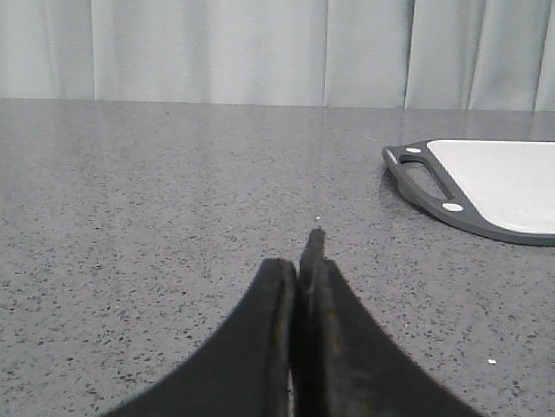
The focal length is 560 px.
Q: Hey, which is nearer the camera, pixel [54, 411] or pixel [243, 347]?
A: pixel [243, 347]
